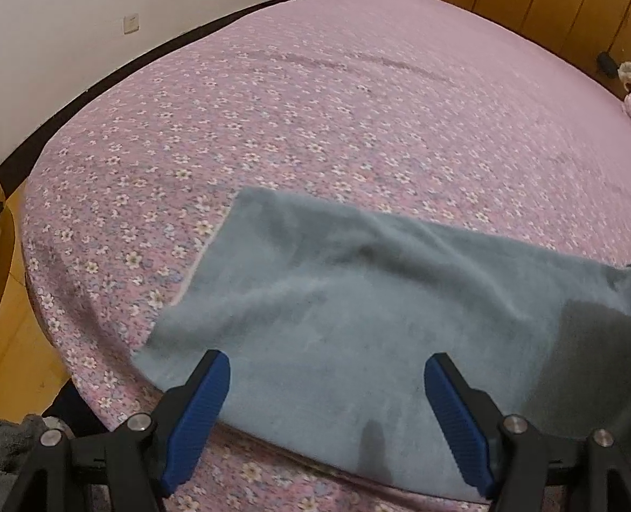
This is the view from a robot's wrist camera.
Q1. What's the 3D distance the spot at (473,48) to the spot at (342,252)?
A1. 643 millimetres

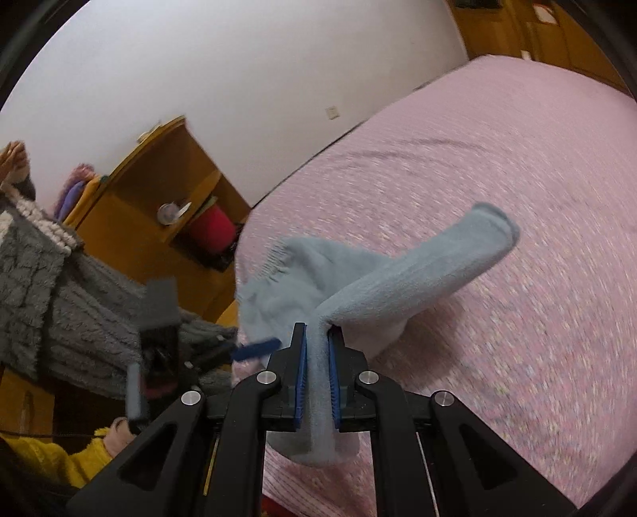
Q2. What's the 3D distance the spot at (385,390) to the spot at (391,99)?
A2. 1948 millimetres

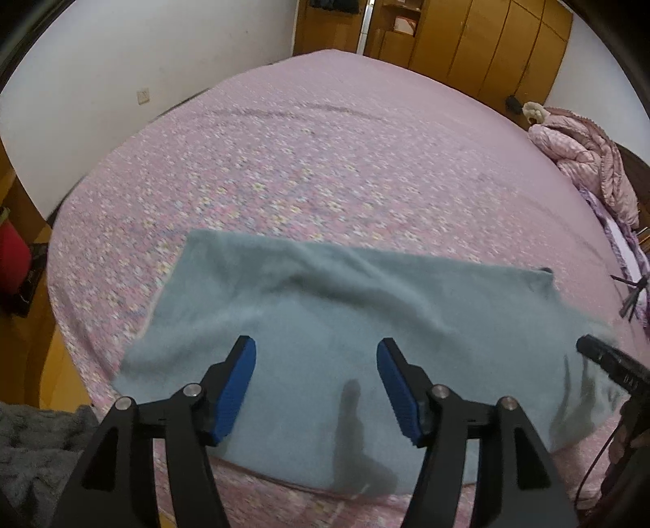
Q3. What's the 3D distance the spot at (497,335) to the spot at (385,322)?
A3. 102 millimetres

